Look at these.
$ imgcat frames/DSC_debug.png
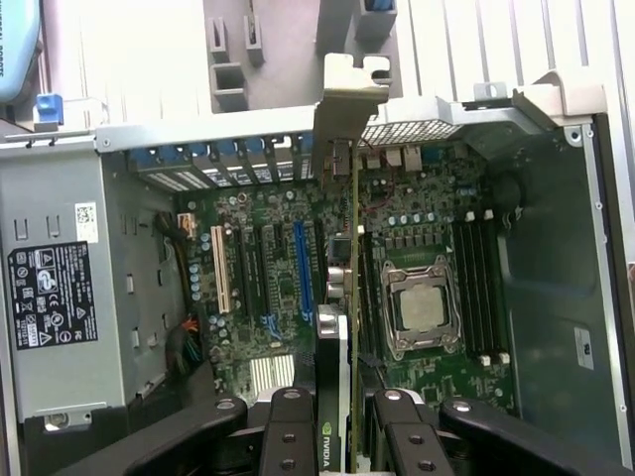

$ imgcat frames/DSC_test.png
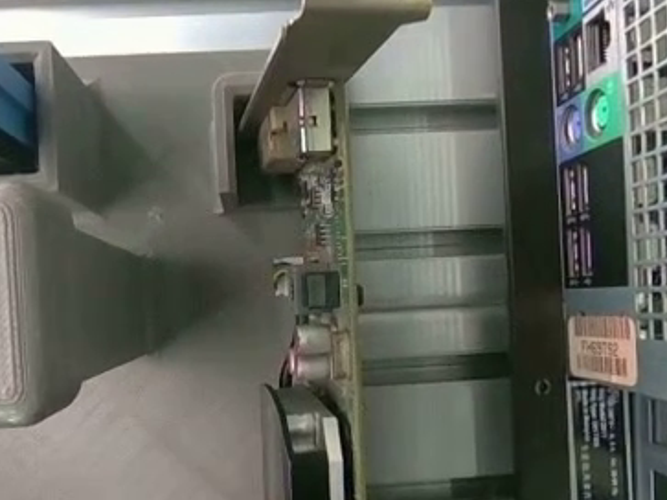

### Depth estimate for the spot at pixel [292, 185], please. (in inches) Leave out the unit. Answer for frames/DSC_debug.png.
15.9

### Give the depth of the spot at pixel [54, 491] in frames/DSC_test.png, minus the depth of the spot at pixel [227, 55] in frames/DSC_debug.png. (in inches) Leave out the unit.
-7.7

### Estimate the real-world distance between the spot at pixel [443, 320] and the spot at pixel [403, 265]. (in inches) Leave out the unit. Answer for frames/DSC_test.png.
0.9

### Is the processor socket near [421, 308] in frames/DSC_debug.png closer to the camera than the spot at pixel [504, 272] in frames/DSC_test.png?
no

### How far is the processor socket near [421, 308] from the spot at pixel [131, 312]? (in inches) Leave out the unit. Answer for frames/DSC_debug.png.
10.6

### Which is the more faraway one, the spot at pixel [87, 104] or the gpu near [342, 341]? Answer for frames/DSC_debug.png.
spot at pixel [87, 104]

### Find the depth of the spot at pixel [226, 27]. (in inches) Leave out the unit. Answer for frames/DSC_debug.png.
16.3

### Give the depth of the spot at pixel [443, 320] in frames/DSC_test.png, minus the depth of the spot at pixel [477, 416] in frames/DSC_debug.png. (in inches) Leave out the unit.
5.4

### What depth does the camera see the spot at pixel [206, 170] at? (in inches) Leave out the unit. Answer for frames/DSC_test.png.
8.7

